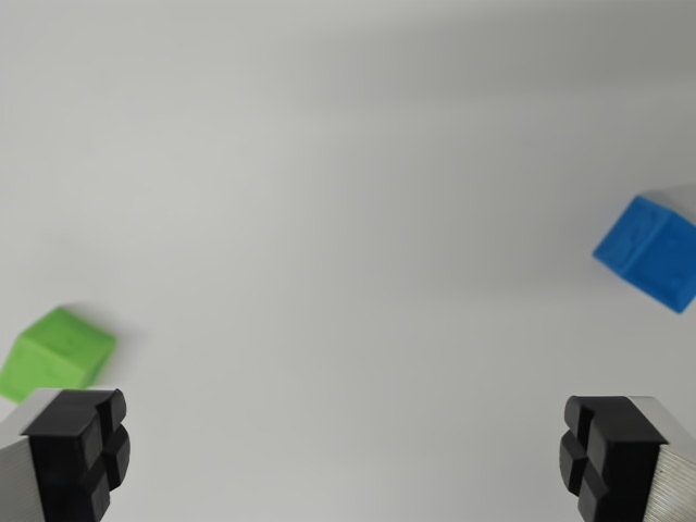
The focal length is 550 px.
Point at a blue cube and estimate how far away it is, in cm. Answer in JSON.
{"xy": [650, 252], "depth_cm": 36.9}
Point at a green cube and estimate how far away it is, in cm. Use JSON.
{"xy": [54, 352], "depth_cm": 40.9}
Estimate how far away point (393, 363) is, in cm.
45.5
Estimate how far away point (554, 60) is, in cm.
38.3
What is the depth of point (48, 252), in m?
0.435
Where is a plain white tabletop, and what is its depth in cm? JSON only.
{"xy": [348, 218], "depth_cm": 42.0}
